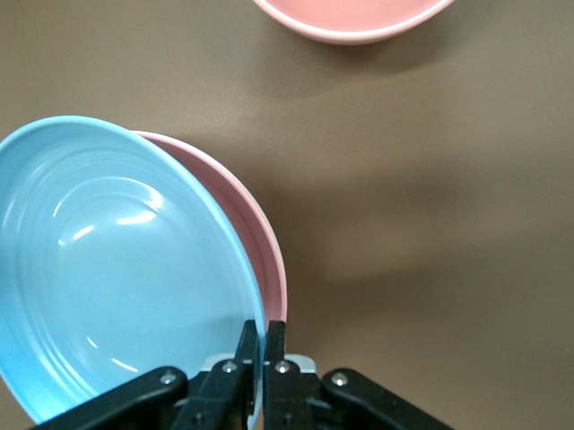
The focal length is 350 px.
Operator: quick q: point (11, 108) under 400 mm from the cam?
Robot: yes
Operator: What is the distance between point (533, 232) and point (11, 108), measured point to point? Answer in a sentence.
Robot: A string stretched from point (533, 232) to point (11, 108) would measure 365 mm.
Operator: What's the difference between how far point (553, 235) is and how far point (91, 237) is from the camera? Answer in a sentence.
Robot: How much farther point (553, 235) is than point (91, 237) from the camera: 38 mm.
